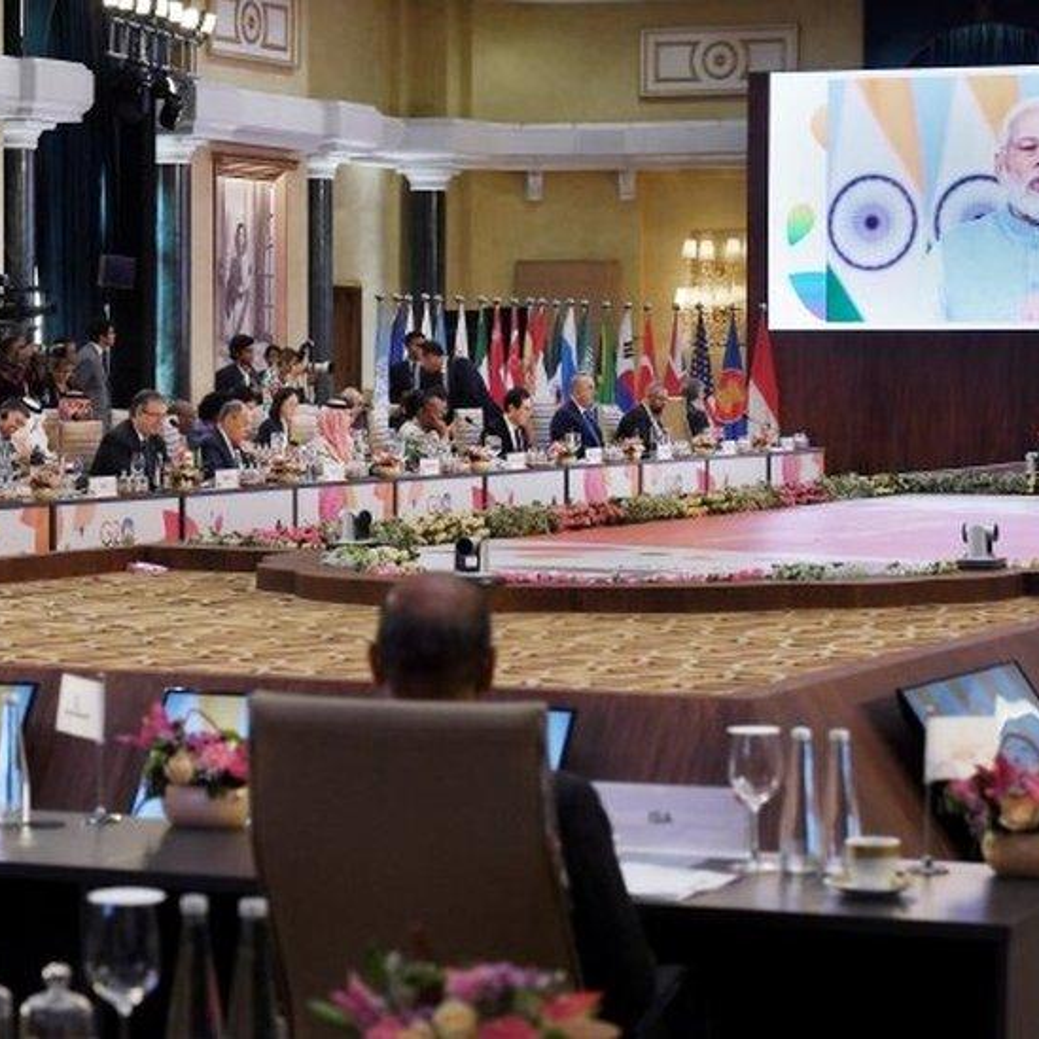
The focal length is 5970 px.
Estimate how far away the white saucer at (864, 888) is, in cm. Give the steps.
Edge pixels: (827, 883), (910, 883)
Physical size ≈ 10.6 cm
Size in pixels = 910 − 827 = 83 px
Depth = focal length × physical size / size in pixels = 5970 × 10.6 / 83 = 762.4 cm
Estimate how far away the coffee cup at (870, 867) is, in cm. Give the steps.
Edge pixels: (843, 866), (903, 866)
Physical size ≈ 7.6 cm
Size in pixels = 903 − 843 = 60 px
Depth = focal length × physical size / size in pixels = 5970 × 7.6 / 60 = 756.2 cm
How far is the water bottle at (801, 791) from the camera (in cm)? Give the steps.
Edge pixels: (801, 725), (801, 873)
Physical size ≈ 19.6 cm
Size in pixels = 873 − 725 = 148 px
Depth = focal length × physical size / size in pixels = 5970 × 19.6 / 148 = 790.6 cm
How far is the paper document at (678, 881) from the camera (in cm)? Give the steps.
Edge pixels: (620, 866), (736, 879)
Physical size ≈ 15.2 cm
Size in pixels = √((736 − 620)² + (879 − 866)²) = 117 px
Depth = focal length × physical size / size in pixels = 5970 × 15.2 / 117 = 775.6 cm
